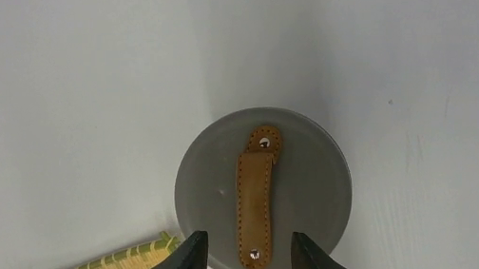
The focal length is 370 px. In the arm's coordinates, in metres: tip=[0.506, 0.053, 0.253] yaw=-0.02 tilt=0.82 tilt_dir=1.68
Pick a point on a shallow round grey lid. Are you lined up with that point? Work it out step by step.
Shallow round grey lid: at (311, 196)
Where the gripper would land if it went straight down: (261, 222)
Error right in the image ≈ 0.026 m
Error up in the image ≈ 0.014 m
Image right, in the arm's axes = (cos(yaw), sin(yaw)) = (cos(-0.02), sin(-0.02)) = (1.000, -0.020)
Image up, in the arm's axes = (-sin(yaw), cos(yaw)) = (0.020, 1.000)
Move = error right × image right + error up × image up = 0.026 × (1.000, -0.020) + 0.014 × (0.020, 1.000) = (0.026, 0.013) m
Goal = tip + move = (0.506, 0.053) + (0.026, 0.013) = (0.532, 0.066) m
Length of the move = √(0.026² + 0.013²) = 0.029 m
Lined up (within 0.02 m)? 0.029 ≥ 0.02, so no
